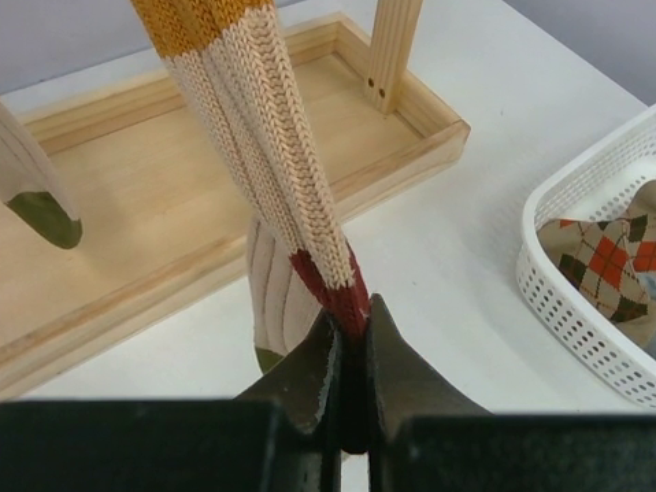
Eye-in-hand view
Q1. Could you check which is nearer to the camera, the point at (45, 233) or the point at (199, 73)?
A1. The point at (199, 73) is nearer.

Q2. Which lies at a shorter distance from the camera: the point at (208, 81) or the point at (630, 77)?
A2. The closer one is the point at (208, 81).

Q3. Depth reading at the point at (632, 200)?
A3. 537 millimetres.

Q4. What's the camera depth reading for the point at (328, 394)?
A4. It's 85 millimetres away.

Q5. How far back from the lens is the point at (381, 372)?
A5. Around 92 millimetres.

